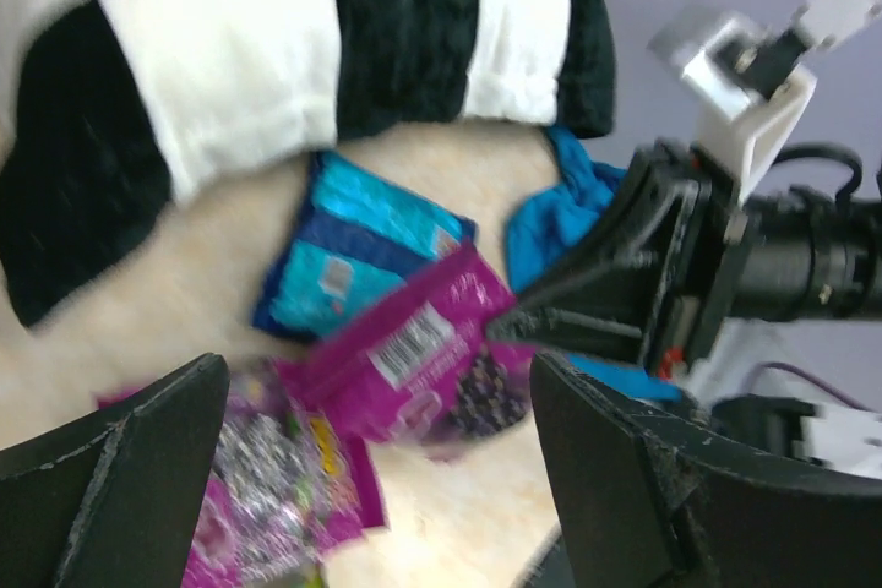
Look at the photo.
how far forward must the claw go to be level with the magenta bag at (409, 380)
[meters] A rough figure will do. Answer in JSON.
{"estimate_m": 0.07}
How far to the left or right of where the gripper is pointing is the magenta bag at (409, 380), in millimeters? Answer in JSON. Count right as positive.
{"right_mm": 18}
